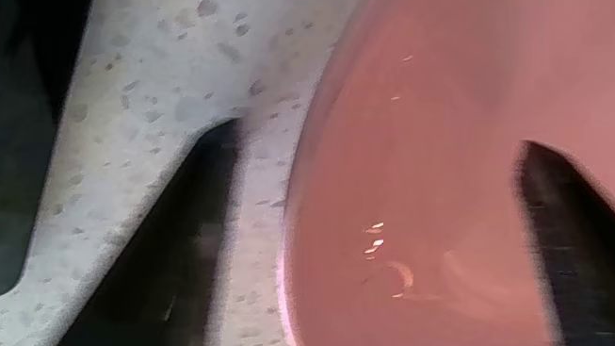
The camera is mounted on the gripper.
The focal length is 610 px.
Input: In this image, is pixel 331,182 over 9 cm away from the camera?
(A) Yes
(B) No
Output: (A)
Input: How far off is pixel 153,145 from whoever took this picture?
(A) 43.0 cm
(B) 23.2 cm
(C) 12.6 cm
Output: (C)
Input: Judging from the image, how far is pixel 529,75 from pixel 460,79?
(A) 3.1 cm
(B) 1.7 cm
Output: (B)
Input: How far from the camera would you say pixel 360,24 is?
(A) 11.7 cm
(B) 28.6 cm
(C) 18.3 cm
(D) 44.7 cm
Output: (A)
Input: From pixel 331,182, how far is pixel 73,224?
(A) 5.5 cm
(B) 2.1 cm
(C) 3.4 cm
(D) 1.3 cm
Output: (A)
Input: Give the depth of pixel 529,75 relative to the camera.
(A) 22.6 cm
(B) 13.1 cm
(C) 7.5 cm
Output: (B)
